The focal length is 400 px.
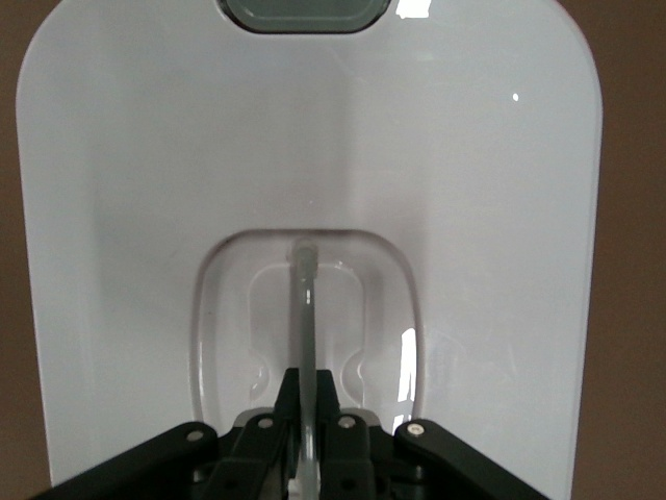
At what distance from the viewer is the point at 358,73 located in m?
0.149

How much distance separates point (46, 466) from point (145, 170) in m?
0.153

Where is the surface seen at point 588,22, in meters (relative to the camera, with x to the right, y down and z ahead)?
(0.102, -0.093, 0.161)

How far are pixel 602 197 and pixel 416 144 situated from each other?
0.089 metres

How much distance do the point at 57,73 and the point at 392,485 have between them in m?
0.184

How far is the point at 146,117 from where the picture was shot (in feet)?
0.504

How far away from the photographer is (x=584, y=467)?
19.9cm

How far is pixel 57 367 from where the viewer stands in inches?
6.71

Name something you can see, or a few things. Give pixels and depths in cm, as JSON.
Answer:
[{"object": "lid", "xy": [468, 208], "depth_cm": 15.7}, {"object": "thin upright handle", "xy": [304, 302], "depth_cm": 15.7}]

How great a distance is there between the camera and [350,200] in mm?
156

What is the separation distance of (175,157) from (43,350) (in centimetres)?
10.1

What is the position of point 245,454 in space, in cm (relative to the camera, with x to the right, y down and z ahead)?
(-2.2, 4.8, 9.7)

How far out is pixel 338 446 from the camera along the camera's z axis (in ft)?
0.335

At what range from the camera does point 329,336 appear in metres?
0.165

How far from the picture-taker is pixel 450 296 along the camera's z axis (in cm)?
16.2
